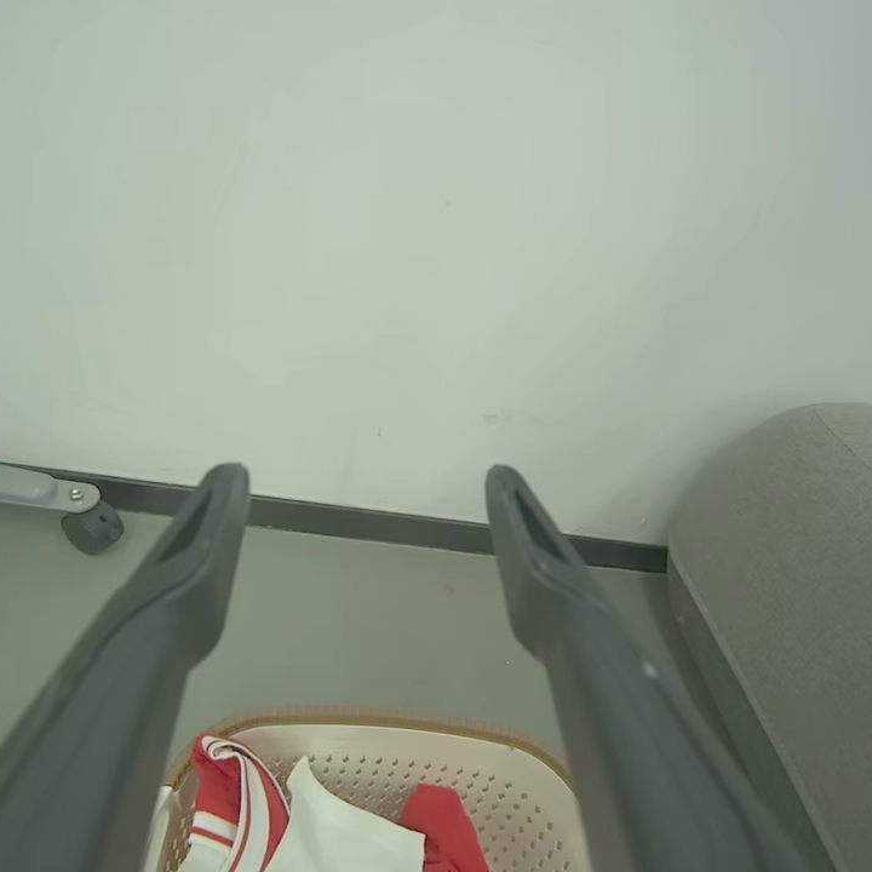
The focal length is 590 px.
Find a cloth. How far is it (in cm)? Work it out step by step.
Pixel: (239, 803)
Opposite edges: (195, 802), (290, 813)
Size in the image = sqrt((290 - 195)**2 + (813 - 802)**2) = 96 px
Actual size ~ 6.2 cm
Depth = focal length * actual size / size in the image = 590 * 6.2 / 96 = 38.1 cm
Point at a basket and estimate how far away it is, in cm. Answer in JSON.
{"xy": [378, 752], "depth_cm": 45.0}
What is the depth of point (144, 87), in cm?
47.0
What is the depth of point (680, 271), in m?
0.560
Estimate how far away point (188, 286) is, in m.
0.570
